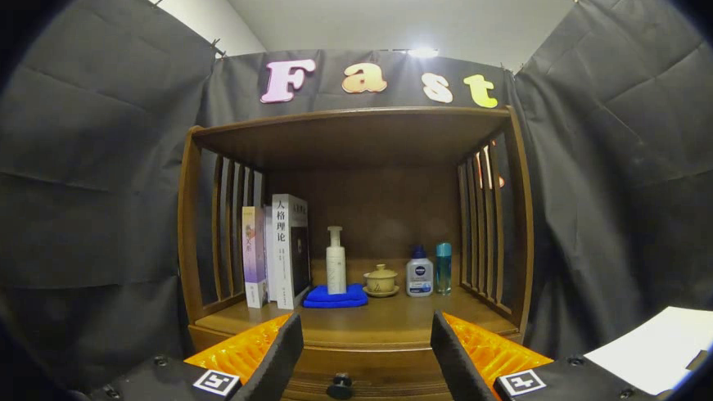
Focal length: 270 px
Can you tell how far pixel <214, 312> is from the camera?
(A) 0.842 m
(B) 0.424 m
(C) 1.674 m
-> (B) 0.424 m
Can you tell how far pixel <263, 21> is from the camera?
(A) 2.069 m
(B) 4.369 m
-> (A) 2.069 m
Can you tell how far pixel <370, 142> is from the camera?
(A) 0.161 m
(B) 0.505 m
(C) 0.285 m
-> (B) 0.505 m
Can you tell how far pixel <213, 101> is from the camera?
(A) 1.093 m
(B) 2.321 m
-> (A) 1.093 m
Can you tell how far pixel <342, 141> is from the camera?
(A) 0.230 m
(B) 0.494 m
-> (B) 0.494 m
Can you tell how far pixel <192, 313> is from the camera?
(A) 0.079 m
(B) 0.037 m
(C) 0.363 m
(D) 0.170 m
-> (C) 0.363 m
